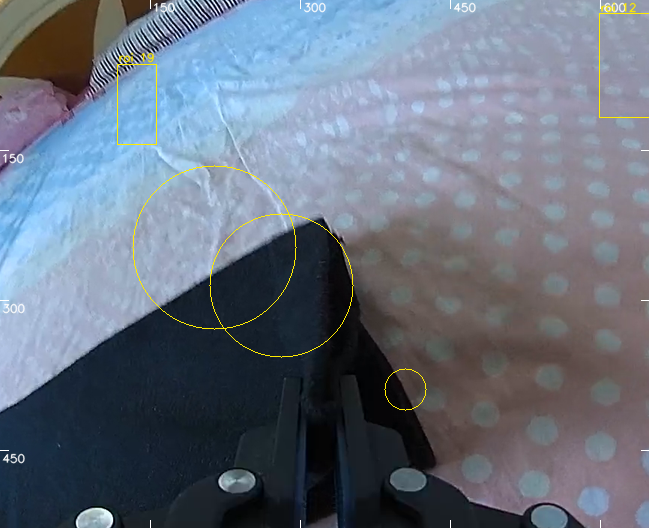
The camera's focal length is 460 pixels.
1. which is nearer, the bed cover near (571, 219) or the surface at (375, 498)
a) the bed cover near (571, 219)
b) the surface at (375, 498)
b)
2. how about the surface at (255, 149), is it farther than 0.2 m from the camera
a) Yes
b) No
a)
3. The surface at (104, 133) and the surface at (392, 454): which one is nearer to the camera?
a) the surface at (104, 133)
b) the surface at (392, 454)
b)
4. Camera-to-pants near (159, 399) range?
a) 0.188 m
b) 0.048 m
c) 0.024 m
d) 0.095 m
a)
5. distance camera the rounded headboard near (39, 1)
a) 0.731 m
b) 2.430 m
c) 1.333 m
c)
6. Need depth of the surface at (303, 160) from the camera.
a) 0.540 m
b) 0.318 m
b)
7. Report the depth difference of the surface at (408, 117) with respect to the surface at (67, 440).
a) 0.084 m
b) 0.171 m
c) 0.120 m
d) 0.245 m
a)
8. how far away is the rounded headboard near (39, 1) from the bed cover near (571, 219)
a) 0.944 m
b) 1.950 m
b)
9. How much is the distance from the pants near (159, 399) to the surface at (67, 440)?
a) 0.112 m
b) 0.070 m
b)
